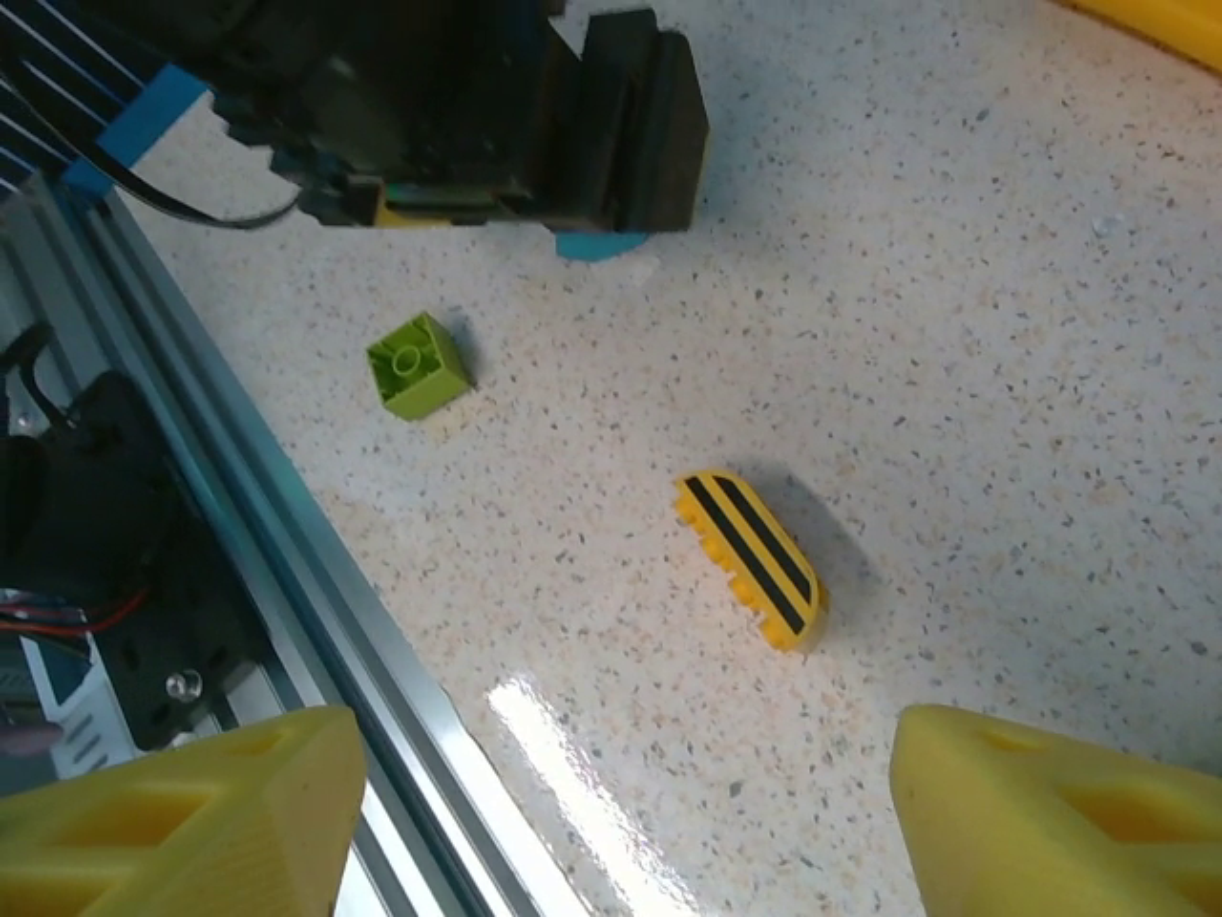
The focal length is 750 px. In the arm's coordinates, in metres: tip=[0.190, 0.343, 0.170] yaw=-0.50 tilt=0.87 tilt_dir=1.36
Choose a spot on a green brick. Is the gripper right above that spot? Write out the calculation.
Green brick: pixel (413, 362)
Going straight down, the gripper lands at: (791, 746)
Gap right in the picture ≈ -0.140 m
Gap up in the picture ≈ 0.152 m
Picture right, in the arm's axes = (cos(yaw), sin(yaw)) = (cos(-0.50), sin(-0.50)) = (0.878, -0.479)
Picture up, in the arm's axes = (-sin(yaw), cos(yaw)) = (0.479, 0.878)
Move = gap right · picture right + gap up · picture up = -0.140 · (0.878, -0.479) + 0.152 · (0.479, 0.878) = (-0.050, 0.201) m
Goal = tip + move = (0.190, 0.343) + (-0.050, 0.201) = (0.140, 0.544) m
Distance to move = √((-0.050)² + 0.201²) = 0.207 m
Lined up (within 0.02 m)? 0.207 ≥ 0.02, so no
